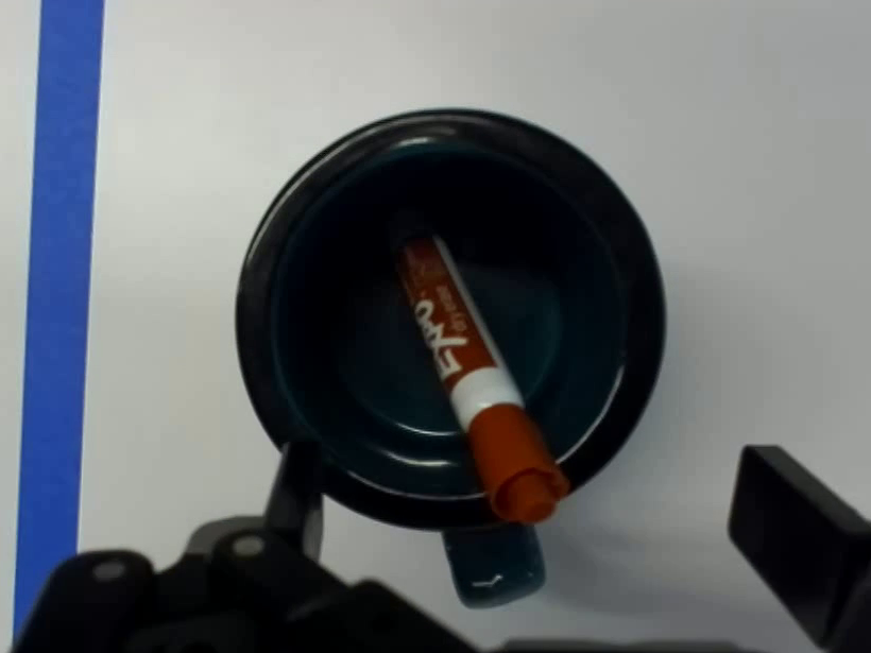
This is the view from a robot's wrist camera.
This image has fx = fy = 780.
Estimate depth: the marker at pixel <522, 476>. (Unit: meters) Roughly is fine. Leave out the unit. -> 0.17
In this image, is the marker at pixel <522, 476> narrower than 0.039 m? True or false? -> True.
